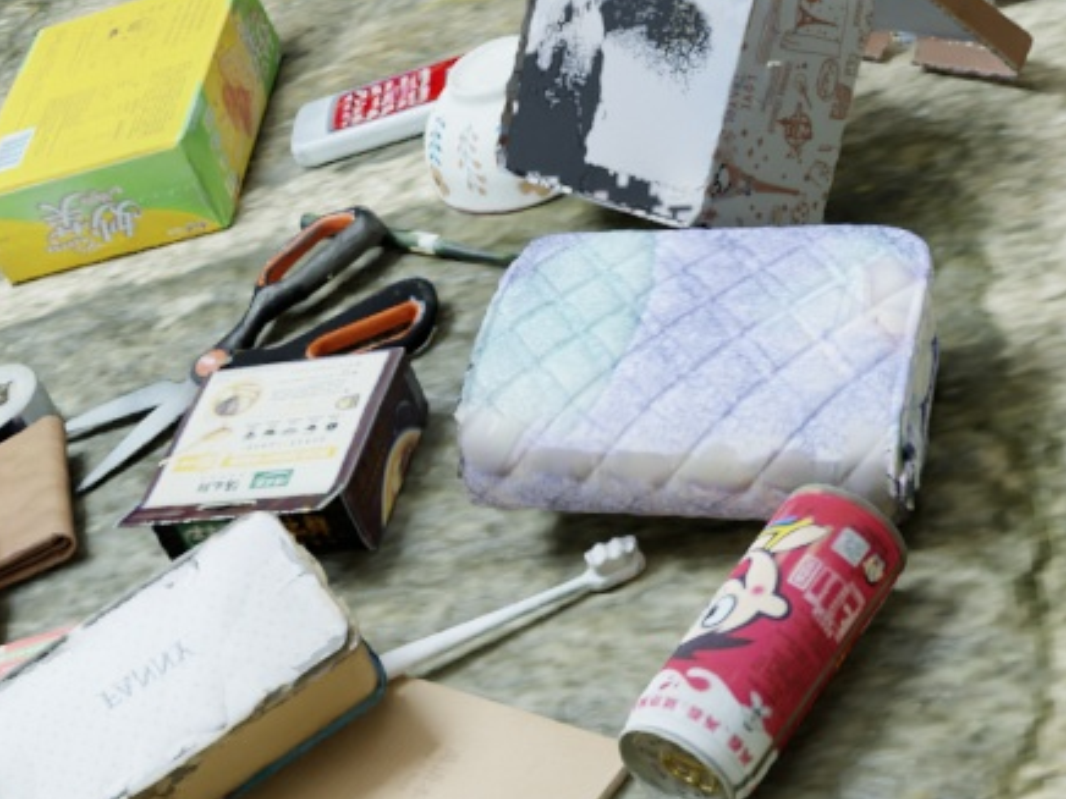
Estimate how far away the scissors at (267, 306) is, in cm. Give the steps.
Edge pixels: (74, 491), (416, 343)
True size across the view ≈ 19.7 cm
Size in pixels = √((416 - 74)² + (491 - 343)²) = 373 px
Focal length ≈ 2240 px
Distance = focal length × true size / size in pixels = 2240 × 19.7 / 373 = 118.3 cm
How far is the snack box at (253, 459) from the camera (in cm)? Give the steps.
Edge pixels: (122, 524), (406, 353)
True size across the view ≈ 15.9 cm
Size in pixels = √((406 - 122)² + (524 - 353)²) = 332 px
Distance = focal length × true size / size in pixels = 2240 × 15.9 / 332 = 107.3 cm
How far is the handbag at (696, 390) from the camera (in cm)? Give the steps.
Edge pixels: (463, 375), (935, 372)
True size across the view ≈ 20.2 cm
Size in pixels = √((935 - 463)² + (375 - 372)²) = 472 px
Distance = focal length × true size / size in pixels = 2240 × 20.2 / 472 = 95.9 cm
